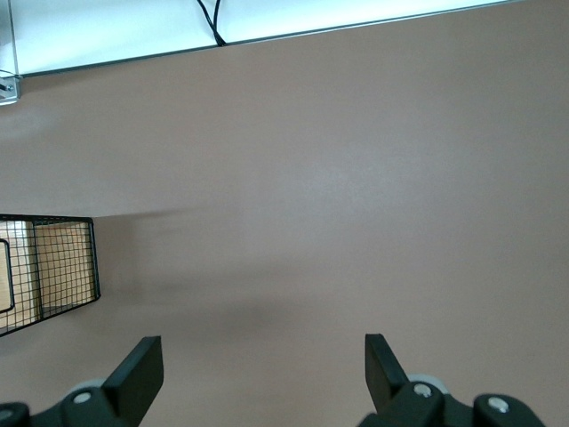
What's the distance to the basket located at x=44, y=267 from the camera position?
0.55 m.
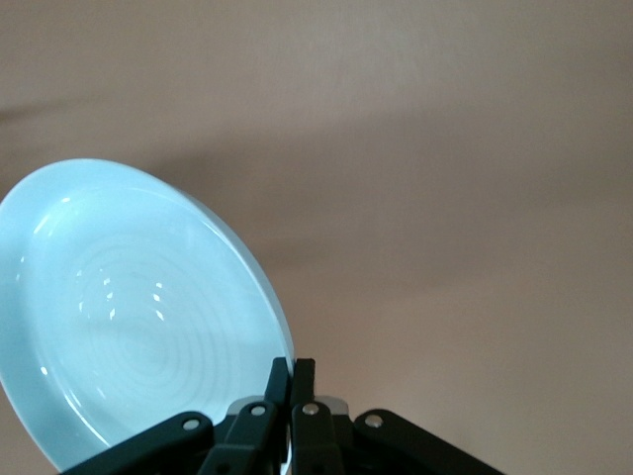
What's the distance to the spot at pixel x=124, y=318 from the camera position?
0.18 m.
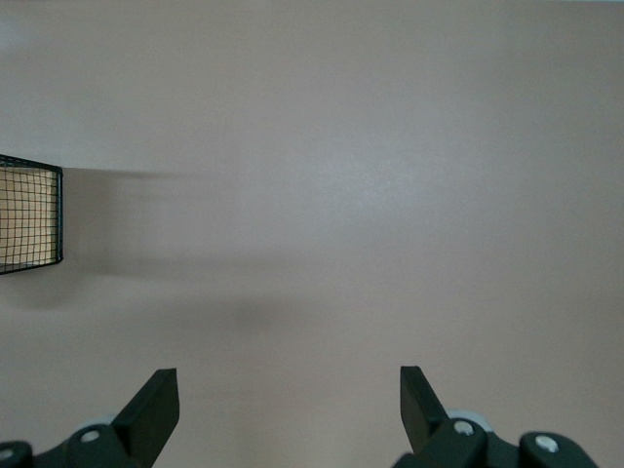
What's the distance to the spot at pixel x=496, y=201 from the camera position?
0.63 m.
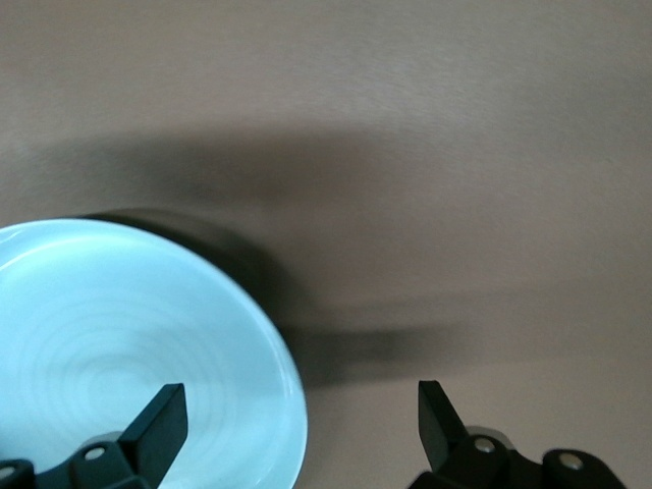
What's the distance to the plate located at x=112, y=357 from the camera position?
0.19 m.
